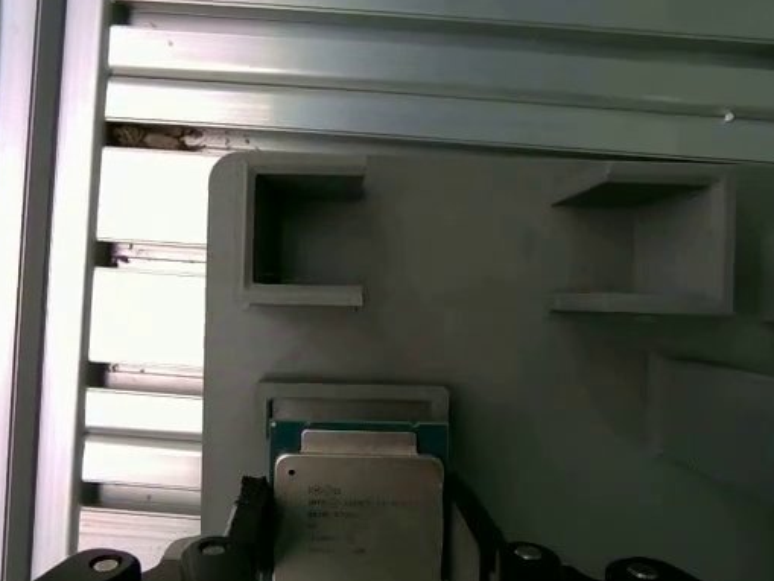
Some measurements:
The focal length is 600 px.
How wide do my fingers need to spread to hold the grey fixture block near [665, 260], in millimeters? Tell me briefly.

The physical width of the grey fixture block near [665, 260] comes out to 46 mm.

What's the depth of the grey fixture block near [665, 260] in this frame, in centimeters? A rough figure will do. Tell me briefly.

The grey fixture block near [665, 260] appears at a camera distance of 17 cm.

